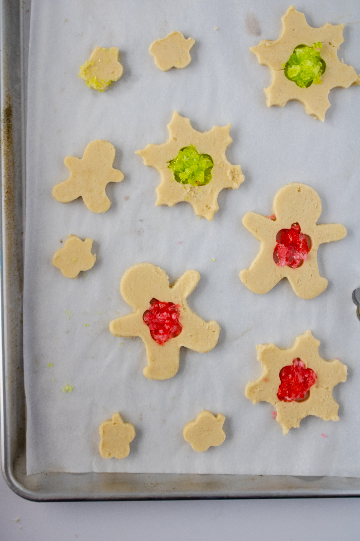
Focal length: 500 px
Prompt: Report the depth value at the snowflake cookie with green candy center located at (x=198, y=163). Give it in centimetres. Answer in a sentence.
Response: The snowflake cookie with green candy center located at (x=198, y=163) appears at a camera distance of 35.8cm.

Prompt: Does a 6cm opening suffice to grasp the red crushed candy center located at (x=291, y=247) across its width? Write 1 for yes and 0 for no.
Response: 1

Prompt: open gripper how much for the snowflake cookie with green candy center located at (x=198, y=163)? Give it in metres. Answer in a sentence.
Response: Measured across, the snowflake cookie with green candy center located at (x=198, y=163) comes to 0.071m.

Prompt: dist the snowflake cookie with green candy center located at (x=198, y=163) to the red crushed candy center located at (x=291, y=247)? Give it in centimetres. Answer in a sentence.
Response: The snowflake cookie with green candy center located at (x=198, y=163) and the red crushed candy center located at (x=291, y=247) sit about 9.2cm from each other.

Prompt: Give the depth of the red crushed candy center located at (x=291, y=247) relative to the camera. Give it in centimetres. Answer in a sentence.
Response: Along the camera's viewing axis, the red crushed candy center located at (x=291, y=247) is 36.6cm out.

